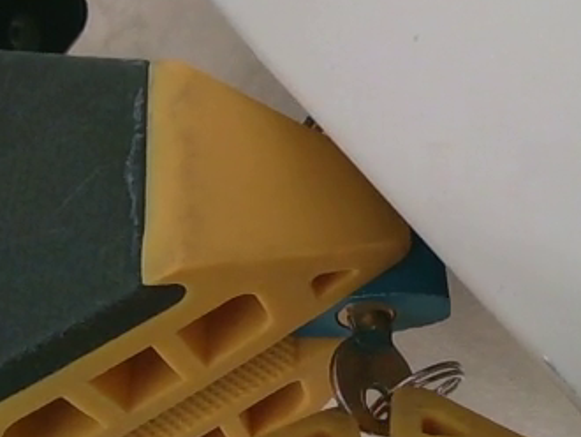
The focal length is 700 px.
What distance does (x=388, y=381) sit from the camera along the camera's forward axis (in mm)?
95

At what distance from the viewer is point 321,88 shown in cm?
8.7

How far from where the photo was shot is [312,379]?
10.4cm

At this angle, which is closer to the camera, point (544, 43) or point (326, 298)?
point (544, 43)

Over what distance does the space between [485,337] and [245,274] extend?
0.093 metres

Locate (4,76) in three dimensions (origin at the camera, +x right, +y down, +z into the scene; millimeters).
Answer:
(-38, -19, 96)

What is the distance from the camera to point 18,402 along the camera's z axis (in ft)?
0.251

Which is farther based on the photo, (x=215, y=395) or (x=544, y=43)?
(x=215, y=395)

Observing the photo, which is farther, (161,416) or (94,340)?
(161,416)

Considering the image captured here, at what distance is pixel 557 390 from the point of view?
0.141 m

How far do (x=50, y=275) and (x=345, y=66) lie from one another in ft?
0.134

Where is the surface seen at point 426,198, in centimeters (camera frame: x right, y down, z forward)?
(1.5, -0.2, 7.4)

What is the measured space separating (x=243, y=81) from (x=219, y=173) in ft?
0.533

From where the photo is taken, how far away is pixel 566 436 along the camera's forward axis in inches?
5.41

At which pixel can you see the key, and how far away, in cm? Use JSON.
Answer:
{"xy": [365, 376], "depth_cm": 9.5}

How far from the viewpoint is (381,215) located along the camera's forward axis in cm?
9.3

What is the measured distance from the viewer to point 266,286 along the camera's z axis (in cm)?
8.2
